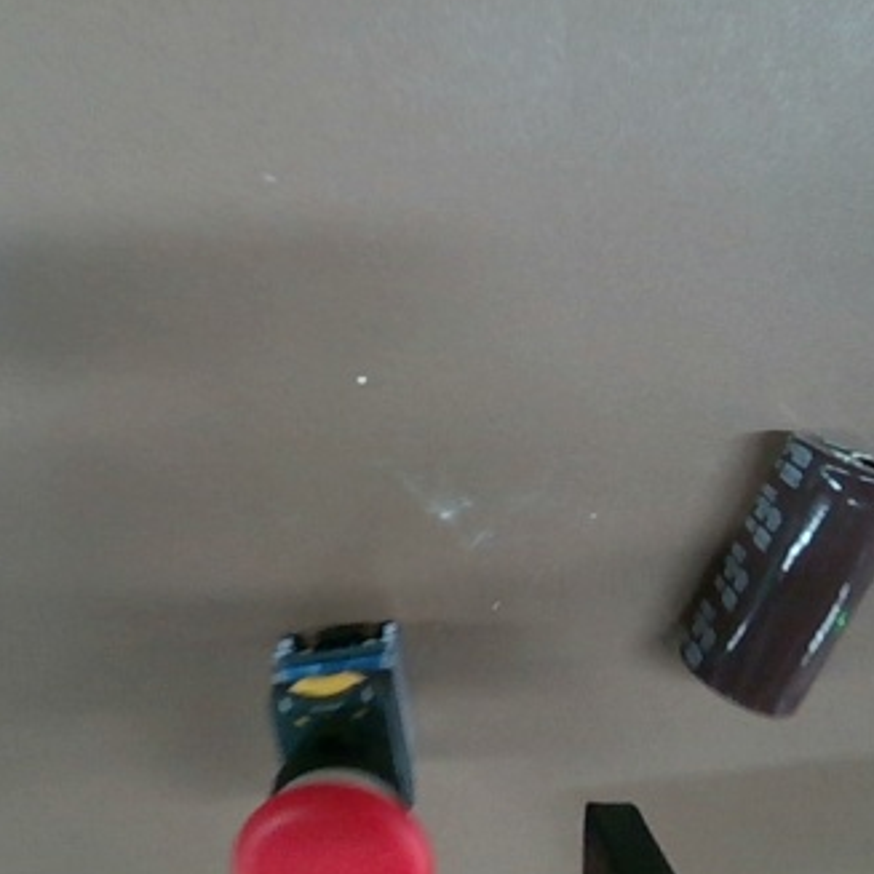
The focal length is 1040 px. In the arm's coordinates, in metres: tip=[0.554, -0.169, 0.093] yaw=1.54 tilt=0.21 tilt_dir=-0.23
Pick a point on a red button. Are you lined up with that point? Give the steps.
Red button: pixel (330, 872)
Where the gripper would land: (322, 572)
Gap right in the picture ~ 0.006 m
Gap up in the picture ~ -0.028 m
Picture right, in the arm's axes = (cos(yaw), sin(yaw)) = (cos(1.54), sin(1.54)) = (0.031, 1.000)
Picture up, in the arm's axes = (-sin(yaw), cos(yaw)) = (-1.000, 0.031)
Move = gap right * picture right + gap up * picture up = 0.006 * (0.031, 1.000) + (-0.028) * (-1.000, 0.031) = (0.028, 0.005) m
Goal = tip + move = (0.554, -0.169) + (0.028, 0.005) = (0.582, -0.164) m
Length of the move = sqrt(0.028**2 + 0.005**2) = 0.028 m
Lined up (within 0.02 m)? 0.028 >= 0.02, so no
